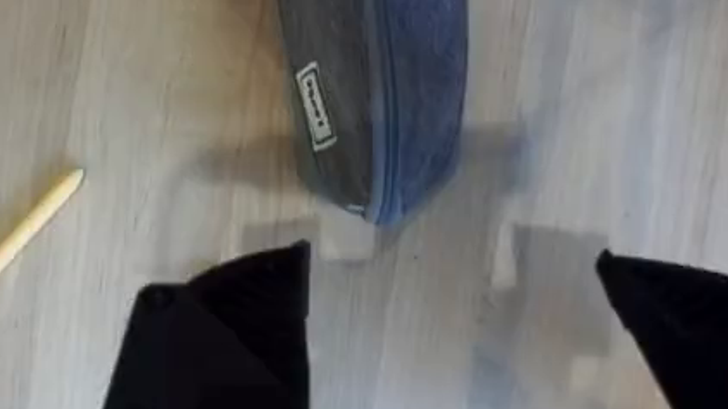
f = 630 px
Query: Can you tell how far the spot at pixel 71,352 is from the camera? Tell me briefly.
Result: Its depth is about 325 mm.
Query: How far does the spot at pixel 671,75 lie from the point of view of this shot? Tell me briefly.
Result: Around 330 mm.
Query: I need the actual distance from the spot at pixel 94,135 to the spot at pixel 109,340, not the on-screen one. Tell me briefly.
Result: Estimated: 110 mm.
